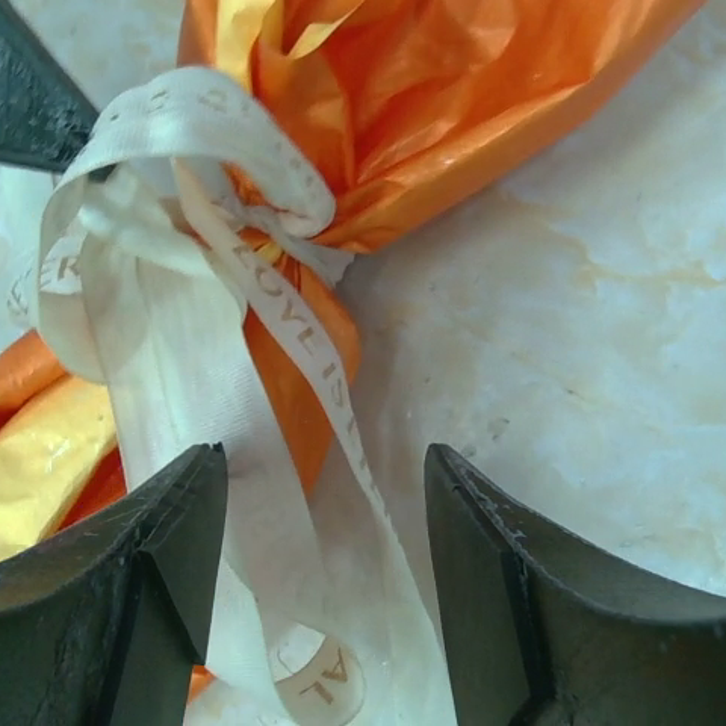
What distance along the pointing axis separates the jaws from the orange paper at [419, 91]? roughly 10.4 cm
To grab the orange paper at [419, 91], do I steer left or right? right
